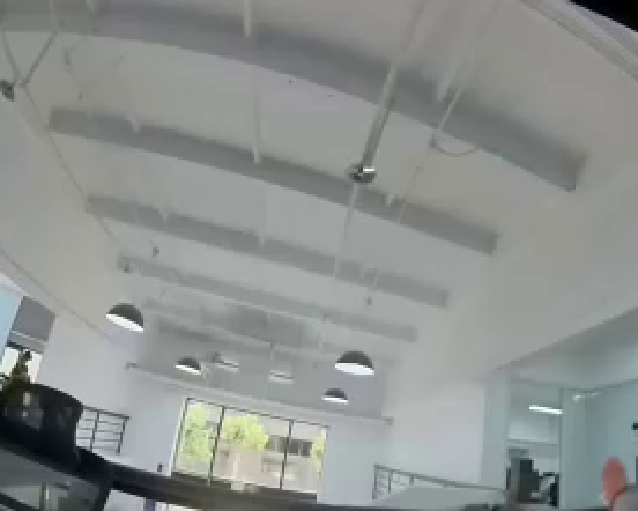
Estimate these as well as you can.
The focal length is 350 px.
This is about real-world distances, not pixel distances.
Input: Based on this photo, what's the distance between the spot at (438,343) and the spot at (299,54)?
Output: approx 398.8 centimeters
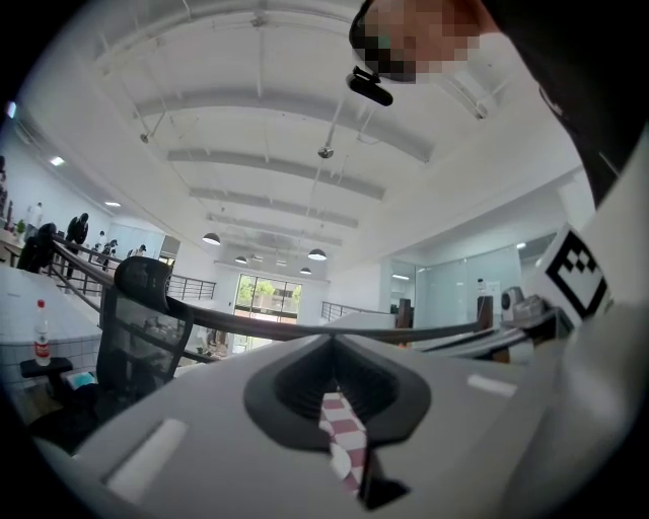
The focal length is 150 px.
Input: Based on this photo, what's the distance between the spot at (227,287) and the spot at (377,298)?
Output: approx 562.5 centimeters
